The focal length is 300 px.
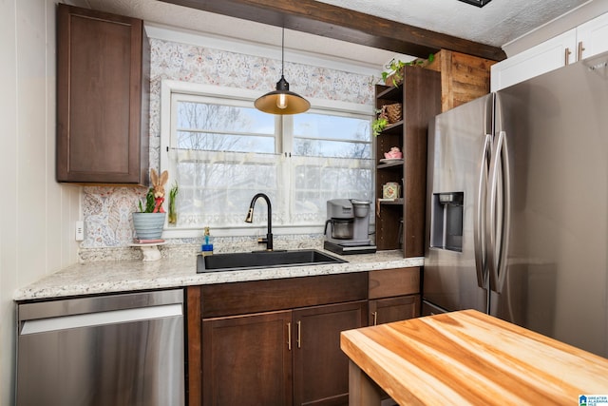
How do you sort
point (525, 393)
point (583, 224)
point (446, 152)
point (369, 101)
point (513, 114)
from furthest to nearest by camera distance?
point (369, 101) > point (446, 152) > point (513, 114) > point (583, 224) > point (525, 393)

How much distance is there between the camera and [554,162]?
126 cm

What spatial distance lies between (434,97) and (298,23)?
1063 millimetres

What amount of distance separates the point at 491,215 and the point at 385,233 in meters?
1.02

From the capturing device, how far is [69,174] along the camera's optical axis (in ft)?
5.27

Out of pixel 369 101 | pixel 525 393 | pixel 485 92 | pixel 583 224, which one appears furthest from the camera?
pixel 369 101

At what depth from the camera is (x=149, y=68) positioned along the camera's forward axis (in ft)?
6.65

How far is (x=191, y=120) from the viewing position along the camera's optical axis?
2.19 metres

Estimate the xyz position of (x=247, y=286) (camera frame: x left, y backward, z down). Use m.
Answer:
(0.30, -1.59, 0.45)

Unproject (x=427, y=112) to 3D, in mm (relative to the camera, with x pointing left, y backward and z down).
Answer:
(-865, -2080, -634)

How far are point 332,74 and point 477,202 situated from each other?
1.61 metres

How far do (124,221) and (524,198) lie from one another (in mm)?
2326

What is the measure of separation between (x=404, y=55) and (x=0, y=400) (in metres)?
3.11

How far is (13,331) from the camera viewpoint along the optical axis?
1273mm

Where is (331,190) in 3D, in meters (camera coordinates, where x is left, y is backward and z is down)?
(-0.23, -2.52, -0.11)

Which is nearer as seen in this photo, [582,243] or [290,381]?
[582,243]

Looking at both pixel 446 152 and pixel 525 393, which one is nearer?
pixel 525 393

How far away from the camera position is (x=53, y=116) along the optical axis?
62.4 inches

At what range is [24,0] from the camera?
1.33 metres

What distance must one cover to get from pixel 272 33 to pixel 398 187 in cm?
149

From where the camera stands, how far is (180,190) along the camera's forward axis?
214 centimetres

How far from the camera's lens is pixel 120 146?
168cm
